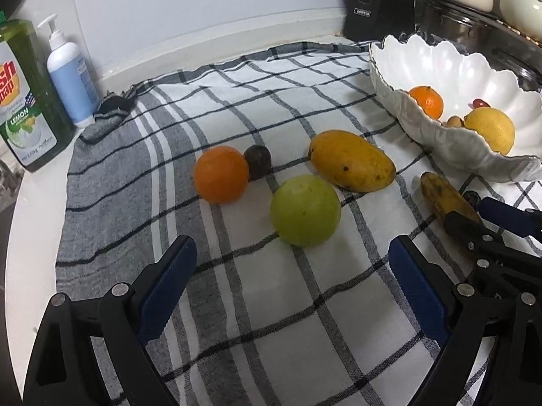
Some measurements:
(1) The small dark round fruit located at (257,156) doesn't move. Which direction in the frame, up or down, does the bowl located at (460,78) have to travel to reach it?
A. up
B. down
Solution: B. down
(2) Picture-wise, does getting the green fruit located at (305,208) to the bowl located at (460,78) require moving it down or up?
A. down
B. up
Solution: B. up
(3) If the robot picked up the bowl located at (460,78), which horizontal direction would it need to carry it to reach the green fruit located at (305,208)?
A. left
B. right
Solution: A. left
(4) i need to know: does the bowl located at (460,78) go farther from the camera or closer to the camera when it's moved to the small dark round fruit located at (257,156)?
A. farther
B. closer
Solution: B. closer
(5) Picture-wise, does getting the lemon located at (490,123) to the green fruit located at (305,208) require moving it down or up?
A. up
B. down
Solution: B. down
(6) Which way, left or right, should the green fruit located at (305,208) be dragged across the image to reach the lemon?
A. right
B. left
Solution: A. right
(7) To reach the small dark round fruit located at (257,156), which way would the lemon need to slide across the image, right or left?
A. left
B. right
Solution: A. left
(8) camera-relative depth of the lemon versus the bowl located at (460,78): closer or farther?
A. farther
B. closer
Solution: B. closer
